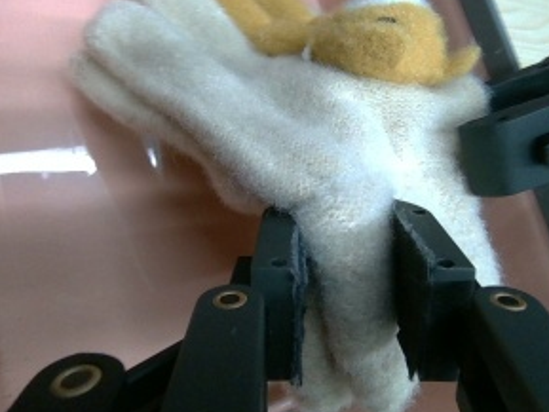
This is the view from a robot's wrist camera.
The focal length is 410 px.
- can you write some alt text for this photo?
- close-up of black gripper jaws on soft, cream-coloured knitted fabric above a glossy pink surface.
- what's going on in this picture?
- a black robot gripper has its jaws around part of a fuzzy off-white knitted item, with something soft and mustard yellow behind it, over a shiny pinkish surface.
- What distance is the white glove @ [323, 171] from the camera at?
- 0.092 m.
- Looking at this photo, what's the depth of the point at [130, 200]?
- 0.167 m.
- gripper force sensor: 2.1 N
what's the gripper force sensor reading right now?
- the gripper force sensor reads 2.1 N.
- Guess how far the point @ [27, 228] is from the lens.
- 0.150 m.
